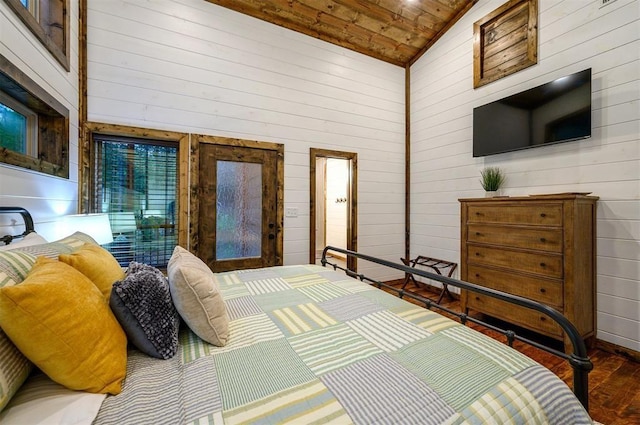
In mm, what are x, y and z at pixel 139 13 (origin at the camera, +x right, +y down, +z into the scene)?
(-1876, -2069, 2801)

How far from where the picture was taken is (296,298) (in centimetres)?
164

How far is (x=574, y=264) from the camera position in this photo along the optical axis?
2162mm

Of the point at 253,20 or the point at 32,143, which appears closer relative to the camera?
the point at 32,143

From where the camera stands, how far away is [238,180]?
3.27 meters

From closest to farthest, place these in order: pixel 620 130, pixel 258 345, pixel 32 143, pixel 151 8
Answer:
pixel 258 345 → pixel 32 143 → pixel 620 130 → pixel 151 8

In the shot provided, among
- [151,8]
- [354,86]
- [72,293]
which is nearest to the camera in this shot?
[72,293]

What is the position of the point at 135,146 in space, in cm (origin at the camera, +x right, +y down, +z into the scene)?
(-196, -70, 286)

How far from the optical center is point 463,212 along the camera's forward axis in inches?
118

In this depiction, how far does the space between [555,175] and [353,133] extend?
7.84 ft

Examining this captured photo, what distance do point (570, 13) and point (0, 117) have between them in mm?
4539

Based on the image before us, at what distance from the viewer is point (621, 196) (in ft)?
7.43

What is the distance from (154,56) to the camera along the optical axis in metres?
2.86

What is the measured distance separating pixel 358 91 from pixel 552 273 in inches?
126

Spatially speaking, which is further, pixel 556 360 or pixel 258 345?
pixel 556 360

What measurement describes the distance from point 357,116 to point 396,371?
3.68 metres

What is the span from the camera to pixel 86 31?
8.43ft

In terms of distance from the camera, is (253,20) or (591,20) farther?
(253,20)

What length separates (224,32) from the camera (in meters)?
3.18

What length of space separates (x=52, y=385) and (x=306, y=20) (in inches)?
160

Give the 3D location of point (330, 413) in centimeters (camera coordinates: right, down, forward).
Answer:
(3, 56, 74)

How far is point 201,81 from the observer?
3059 mm

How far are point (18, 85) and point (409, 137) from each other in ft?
14.0
